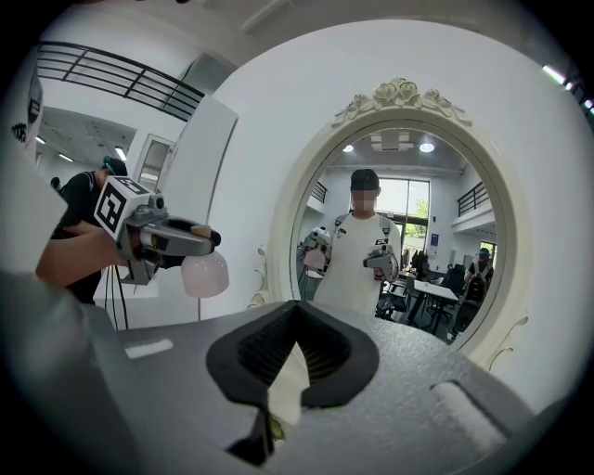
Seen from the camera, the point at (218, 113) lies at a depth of 60 cm.
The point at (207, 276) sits 17 cm from the camera.
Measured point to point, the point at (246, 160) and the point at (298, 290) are 54 cm apart.
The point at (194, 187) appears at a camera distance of 62 cm.
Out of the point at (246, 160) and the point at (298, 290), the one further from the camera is the point at (246, 160).
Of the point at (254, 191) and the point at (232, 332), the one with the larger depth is the point at (254, 191).
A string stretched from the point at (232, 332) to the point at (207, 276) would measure 15 cm.
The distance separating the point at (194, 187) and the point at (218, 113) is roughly 47 cm.
